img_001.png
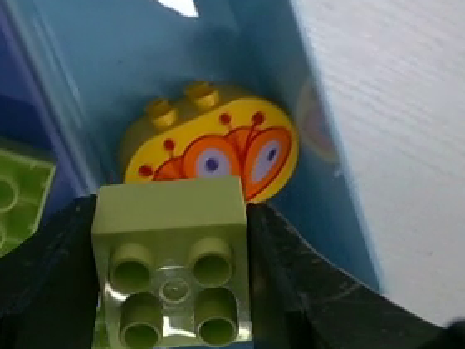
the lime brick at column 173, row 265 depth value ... 13.2 centimetres.
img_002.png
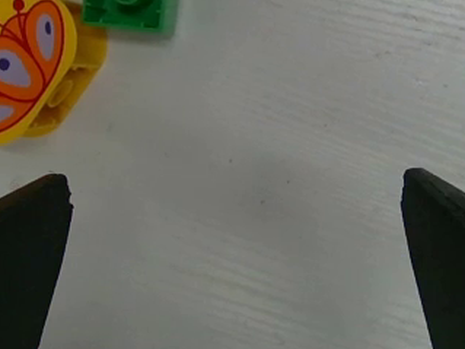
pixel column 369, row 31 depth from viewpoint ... 22.4 centimetres.
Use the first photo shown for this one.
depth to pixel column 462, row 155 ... 28.9 centimetres.
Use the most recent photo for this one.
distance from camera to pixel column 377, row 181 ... 23.4 centimetres.
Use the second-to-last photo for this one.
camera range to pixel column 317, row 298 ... 9.0 centimetres.
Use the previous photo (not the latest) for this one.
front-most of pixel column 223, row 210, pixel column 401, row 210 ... Pixel column 223, row 210.
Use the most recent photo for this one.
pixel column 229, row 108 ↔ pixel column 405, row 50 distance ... 7.5 centimetres.
